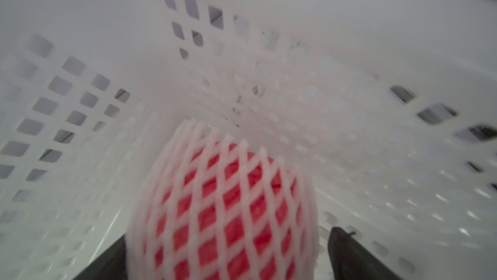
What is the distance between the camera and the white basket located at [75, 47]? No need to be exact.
Roughly 0.09 metres.

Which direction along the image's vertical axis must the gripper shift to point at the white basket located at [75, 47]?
Up.

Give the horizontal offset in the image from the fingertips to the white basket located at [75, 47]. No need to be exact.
Left: 0.07 metres.

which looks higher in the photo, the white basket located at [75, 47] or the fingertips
The white basket located at [75, 47].

